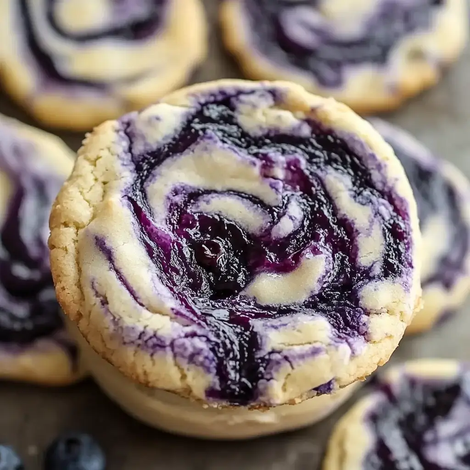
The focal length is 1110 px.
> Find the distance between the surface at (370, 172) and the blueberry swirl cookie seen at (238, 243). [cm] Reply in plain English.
The distance of the surface at (370, 172) from the blueberry swirl cookie seen at (238, 243) is about 3.2 cm.
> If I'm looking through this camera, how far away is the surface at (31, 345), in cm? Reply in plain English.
The surface at (31, 345) sits 27.2 cm from the camera.
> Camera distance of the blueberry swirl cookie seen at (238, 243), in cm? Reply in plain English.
The blueberry swirl cookie seen at (238, 243) appears at a camera distance of 22.7 cm.
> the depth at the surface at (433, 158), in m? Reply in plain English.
From where the picture was taken, the surface at (433, 158) is about 0.302 m away.
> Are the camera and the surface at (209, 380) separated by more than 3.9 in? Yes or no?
Yes.
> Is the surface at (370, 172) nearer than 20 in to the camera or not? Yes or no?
Yes.
